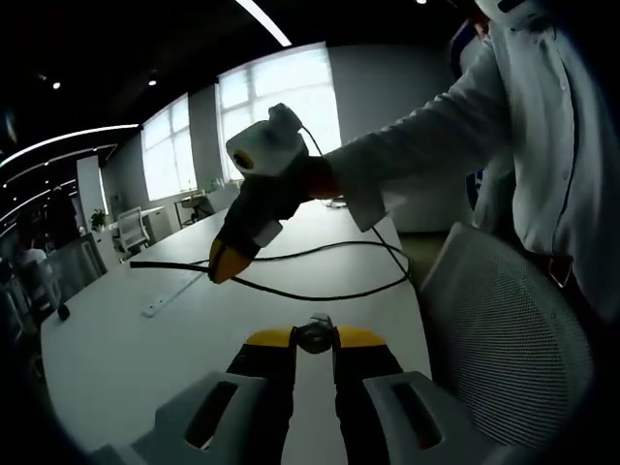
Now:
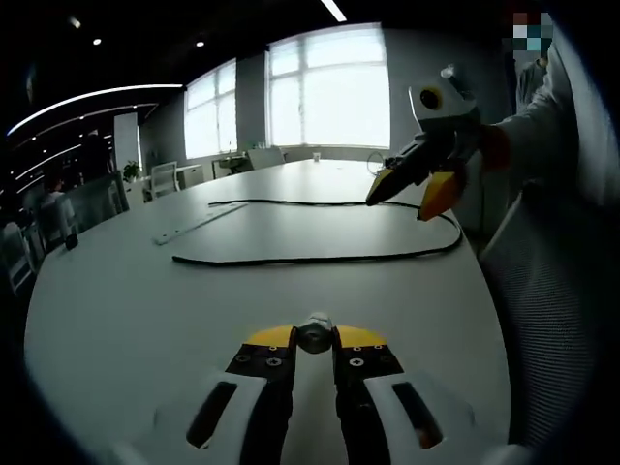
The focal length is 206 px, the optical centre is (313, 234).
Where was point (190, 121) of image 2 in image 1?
[149, 161]
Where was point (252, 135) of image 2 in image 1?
[209, 171]
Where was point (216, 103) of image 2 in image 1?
[172, 140]
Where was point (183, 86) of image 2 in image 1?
[139, 125]
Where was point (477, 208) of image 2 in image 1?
[437, 209]
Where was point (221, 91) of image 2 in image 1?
[176, 128]
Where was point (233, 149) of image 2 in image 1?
[193, 187]
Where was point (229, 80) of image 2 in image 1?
[182, 117]
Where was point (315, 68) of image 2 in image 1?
[264, 96]
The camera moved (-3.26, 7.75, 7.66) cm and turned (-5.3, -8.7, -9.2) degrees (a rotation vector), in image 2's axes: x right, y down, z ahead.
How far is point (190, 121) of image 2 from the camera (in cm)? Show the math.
In image 1: (149, 161)
Lens distortion: too large to triangulate
Depth ≈ 344.9 cm
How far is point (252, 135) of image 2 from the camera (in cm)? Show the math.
In image 1: (209, 171)
Lens distortion: too large to triangulate
Depth ≈ 282.3 cm
